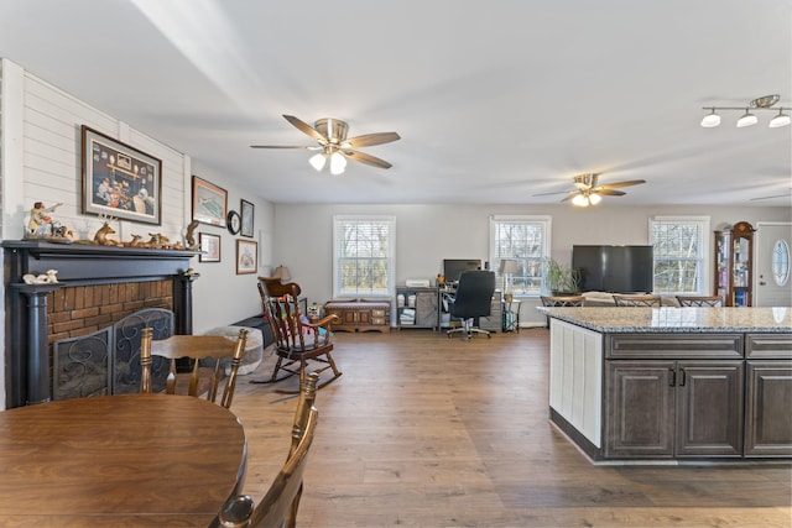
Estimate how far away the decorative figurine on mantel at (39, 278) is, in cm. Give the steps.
Opposite edges: (22, 278), (57, 276)
Physical span: about 21.1 cm
Span in the image = sqrt((57 - 22)^2 + (278 - 276)^2) = 35 px
Focal length: about 340 px
Distance from the camera = focal length * physical span / span in the image = 340 * 21.1 / 35 = 205.0 cm
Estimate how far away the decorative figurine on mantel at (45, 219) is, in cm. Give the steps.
Opposite edges: (26, 233), (64, 233)
Physical span: about 23.2 cm
Span in the image = 64 - 26 = 38 px
Distance from the camera = focal length * physical span / span in the image = 340 * 23.2 / 38 = 207.6 cm
